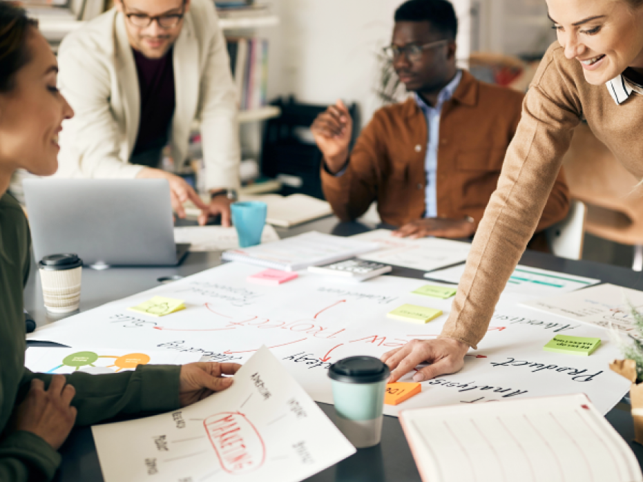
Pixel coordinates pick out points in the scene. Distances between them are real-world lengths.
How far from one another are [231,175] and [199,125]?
0.55 m

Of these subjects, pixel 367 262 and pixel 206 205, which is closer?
pixel 367 262

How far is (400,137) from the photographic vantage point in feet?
7.05

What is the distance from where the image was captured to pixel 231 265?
142 cm

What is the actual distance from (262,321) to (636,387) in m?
0.60

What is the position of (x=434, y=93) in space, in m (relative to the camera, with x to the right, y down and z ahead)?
(0.37, -0.49, 2.11)

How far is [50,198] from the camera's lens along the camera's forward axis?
1358 millimetres

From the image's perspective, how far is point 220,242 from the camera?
5.36 ft

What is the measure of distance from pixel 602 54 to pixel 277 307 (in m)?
0.67

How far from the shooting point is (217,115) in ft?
7.50

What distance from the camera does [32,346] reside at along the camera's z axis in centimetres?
99

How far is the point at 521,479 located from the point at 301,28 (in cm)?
333

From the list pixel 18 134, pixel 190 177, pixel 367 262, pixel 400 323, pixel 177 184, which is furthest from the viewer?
pixel 190 177

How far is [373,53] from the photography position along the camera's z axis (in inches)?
133

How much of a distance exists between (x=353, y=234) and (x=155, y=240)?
0.55 m

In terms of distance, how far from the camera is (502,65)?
10.5 ft

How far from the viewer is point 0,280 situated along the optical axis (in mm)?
706

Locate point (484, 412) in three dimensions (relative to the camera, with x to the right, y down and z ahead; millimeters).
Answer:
(175, 184, 683)

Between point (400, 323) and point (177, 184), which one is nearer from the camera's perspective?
point (400, 323)

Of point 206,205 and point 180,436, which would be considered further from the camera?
point 206,205

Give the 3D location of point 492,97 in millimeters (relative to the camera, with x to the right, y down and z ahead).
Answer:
(560, -470, 2093)

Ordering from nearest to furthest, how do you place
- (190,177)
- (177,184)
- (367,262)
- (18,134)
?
1. (18,134)
2. (367,262)
3. (177,184)
4. (190,177)

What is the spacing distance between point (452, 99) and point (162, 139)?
3.45ft
